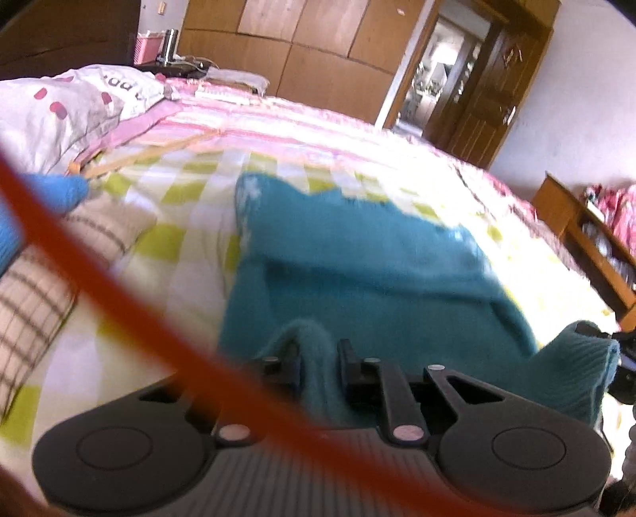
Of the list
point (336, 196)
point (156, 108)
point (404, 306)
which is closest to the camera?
point (404, 306)

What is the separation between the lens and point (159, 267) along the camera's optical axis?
10.65 inches

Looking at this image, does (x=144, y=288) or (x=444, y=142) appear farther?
(x=444, y=142)

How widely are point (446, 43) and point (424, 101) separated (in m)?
1.420

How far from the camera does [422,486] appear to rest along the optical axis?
0.141ft

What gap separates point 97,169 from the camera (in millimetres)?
352

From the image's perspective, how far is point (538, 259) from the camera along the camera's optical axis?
2.247 ft

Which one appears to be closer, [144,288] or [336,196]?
[144,288]

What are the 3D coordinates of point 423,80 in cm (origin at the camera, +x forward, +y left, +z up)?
(491.7, -213.8, 408.9)

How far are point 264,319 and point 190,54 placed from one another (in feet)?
7.717

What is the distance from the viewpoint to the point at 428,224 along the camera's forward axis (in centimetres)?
48.3

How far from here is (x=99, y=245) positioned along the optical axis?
23.3 cm

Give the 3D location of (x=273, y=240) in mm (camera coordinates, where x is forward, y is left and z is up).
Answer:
(288, 46, 36)

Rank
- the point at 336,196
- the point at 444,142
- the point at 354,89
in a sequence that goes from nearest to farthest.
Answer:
the point at 336,196, the point at 354,89, the point at 444,142

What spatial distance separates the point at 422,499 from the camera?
0.040 m

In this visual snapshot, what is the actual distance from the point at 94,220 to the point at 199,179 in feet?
0.665

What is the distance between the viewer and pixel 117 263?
254 mm

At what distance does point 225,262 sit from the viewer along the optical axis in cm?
30.2

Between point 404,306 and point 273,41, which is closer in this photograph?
point 404,306

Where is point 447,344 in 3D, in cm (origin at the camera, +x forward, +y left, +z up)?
(30.9, -14.4, -7.7)

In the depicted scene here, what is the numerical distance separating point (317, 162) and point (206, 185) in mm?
302

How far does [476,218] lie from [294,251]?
0.625m
